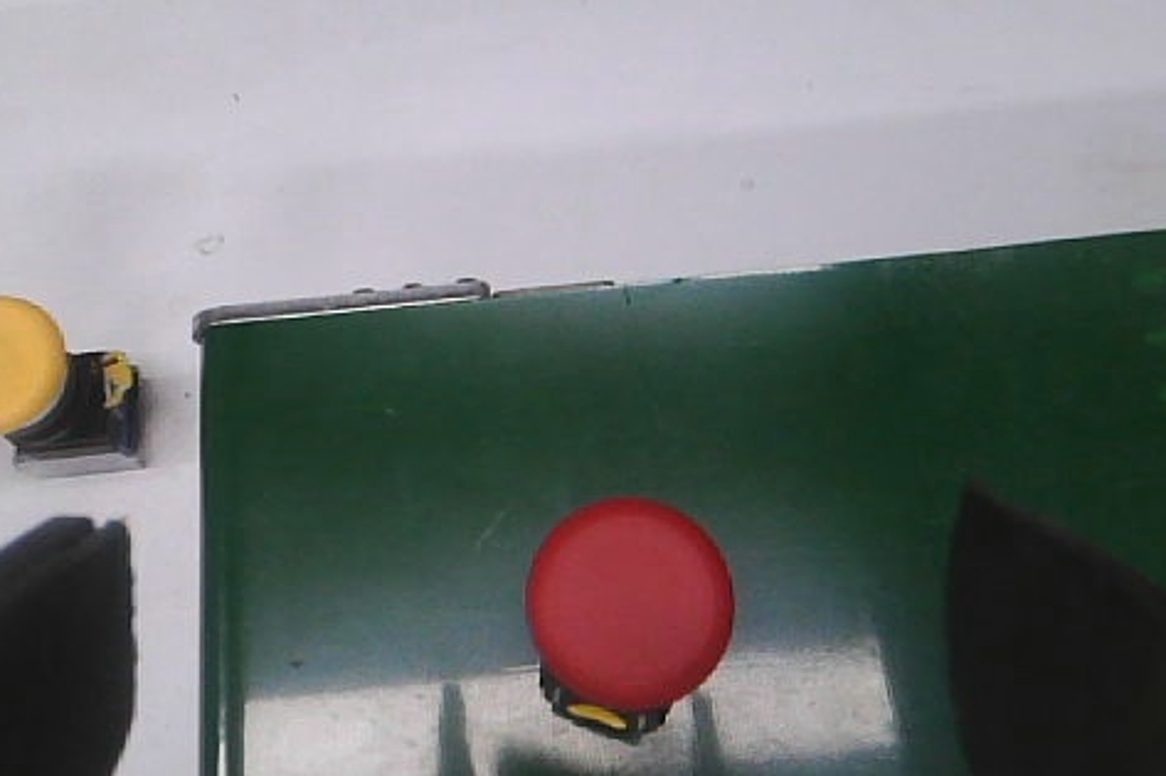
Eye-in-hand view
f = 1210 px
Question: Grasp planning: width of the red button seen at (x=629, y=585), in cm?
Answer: 3.8

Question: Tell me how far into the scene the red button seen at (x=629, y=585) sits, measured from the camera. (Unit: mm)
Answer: 224

